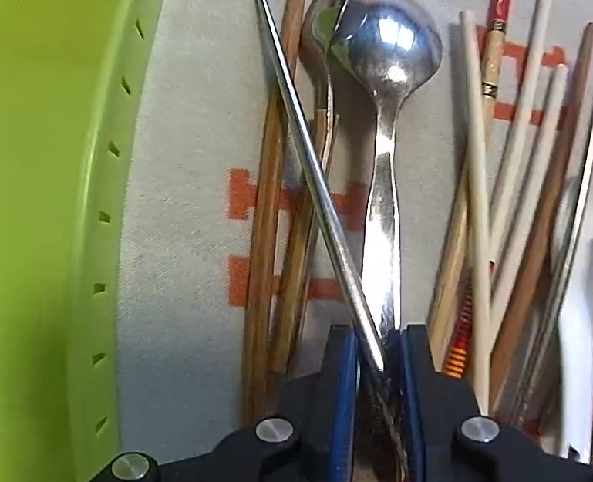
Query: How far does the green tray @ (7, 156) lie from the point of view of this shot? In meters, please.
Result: 0.150 m.
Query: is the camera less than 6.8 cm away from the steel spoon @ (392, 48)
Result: No.
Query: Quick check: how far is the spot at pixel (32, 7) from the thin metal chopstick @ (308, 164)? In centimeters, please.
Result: 13.4 cm.
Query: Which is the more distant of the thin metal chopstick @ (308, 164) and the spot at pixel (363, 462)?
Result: The thin metal chopstick @ (308, 164).
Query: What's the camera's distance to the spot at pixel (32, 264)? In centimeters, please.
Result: 14.9 cm.
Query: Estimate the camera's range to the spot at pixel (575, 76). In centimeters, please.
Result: 17.0 cm.
